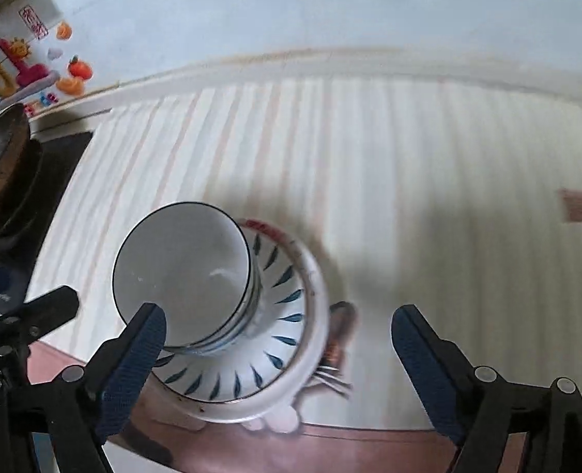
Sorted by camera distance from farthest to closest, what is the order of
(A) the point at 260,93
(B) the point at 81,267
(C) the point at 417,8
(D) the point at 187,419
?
(A) the point at 260,93 → (B) the point at 81,267 → (C) the point at 417,8 → (D) the point at 187,419

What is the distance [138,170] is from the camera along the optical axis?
1.503ft

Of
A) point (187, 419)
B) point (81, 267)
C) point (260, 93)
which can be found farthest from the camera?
point (260, 93)

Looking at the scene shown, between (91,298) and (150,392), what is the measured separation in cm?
16.1

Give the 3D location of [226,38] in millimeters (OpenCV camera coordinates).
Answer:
(-101, -312, 430)

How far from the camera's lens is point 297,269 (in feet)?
0.99

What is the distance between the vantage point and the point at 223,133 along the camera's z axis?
0.45 m

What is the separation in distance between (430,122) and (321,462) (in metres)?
0.44

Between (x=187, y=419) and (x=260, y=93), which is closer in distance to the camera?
(x=187, y=419)

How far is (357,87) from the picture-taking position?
0.45 metres

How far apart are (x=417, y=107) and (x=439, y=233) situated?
0.661 ft

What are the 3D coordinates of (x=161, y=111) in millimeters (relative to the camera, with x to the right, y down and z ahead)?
(-232, -222, 512)

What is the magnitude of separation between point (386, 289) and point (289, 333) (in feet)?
0.36

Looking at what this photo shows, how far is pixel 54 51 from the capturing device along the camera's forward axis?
420 mm

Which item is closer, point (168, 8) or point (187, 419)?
point (187, 419)

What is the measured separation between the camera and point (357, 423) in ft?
0.88

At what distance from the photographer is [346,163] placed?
0.39 meters

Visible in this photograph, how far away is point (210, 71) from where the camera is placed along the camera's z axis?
48.0 cm

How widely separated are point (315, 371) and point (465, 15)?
1.670 feet

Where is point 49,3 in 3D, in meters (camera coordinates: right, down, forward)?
(-0.412, -0.394, 0.318)

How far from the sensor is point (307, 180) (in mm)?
392

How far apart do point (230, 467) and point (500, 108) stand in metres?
0.59

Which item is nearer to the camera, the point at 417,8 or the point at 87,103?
the point at 417,8
